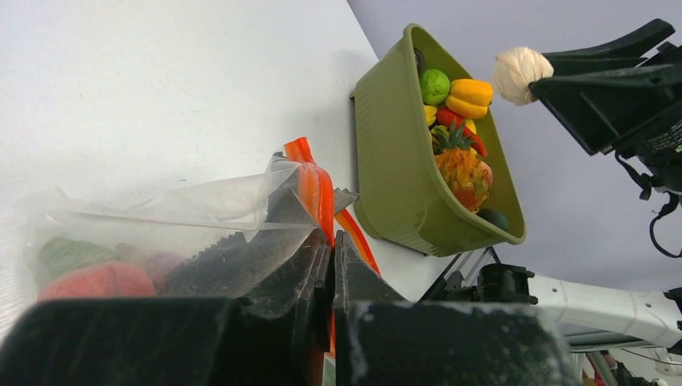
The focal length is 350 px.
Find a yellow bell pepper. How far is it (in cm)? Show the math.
Position in the image: (470, 98)
Endpoints: (451, 91), (489, 104)
Size in the image = √((489 − 451)² + (104 − 91)²) = 40 px
True size ≈ 7.6 cm
Depth = focal length × true size / size in the image = 350 × 7.6 / 40 = 66.5 cm
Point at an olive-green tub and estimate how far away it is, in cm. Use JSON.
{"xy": [410, 213], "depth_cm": 48.8}
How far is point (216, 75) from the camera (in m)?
0.471
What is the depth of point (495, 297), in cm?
53.1
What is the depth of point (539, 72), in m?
0.287
